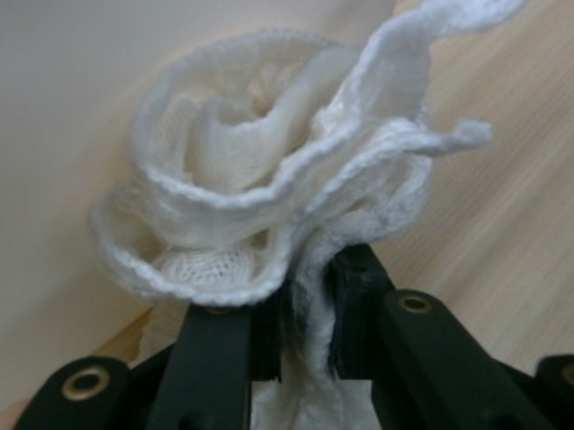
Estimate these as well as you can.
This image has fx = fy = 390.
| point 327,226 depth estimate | 3.4 inches |
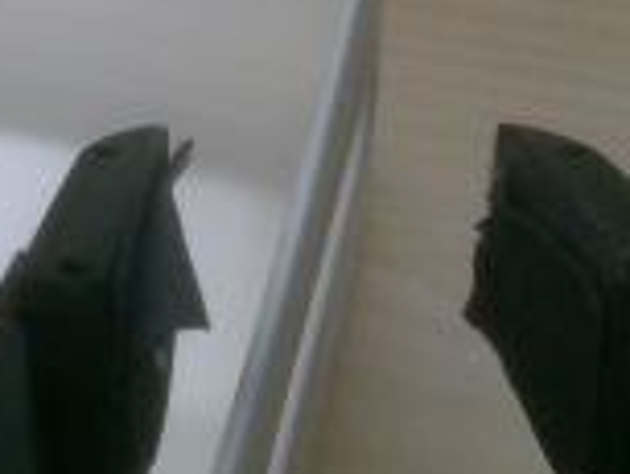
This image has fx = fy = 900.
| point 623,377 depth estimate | 3.0 inches |
